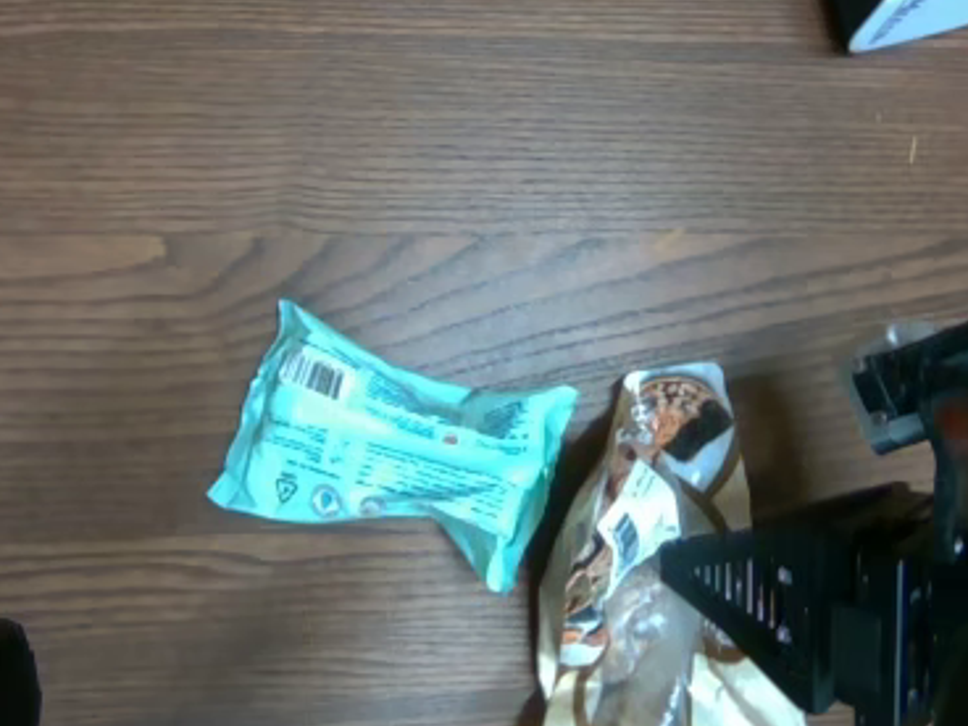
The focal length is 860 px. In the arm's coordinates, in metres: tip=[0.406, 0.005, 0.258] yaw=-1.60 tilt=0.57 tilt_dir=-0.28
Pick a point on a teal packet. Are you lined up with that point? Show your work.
Teal packet: at (369, 443)
Where the gripper would land: (372, 514)
Error right in the image: about -0.002 m
Error up in the image: about 0.028 m
Image right, in the arm's axes = (cos(yaw), sin(yaw)) = (cos(-1.60), sin(-1.60)) = (-0.029, -1.000)
Image up, in the arm's axes = (-sin(yaw), cos(yaw)) = (1.000, -0.029)
Move = error right * image right + error up * image up = -0.002 * (-0.029, -1.000) + 0.028 * (1.000, -0.029) = (0.028, 0.001) m
Goal = tip + move = (0.406, 0.005) + (0.028, 0.001) = (0.434, 0.006) m
Distance to move = sqrt(0.028^2 + 0.001^2) = 0.028 m
Lined up (within 0.02 m)? 0.028 >= 0.02, so no
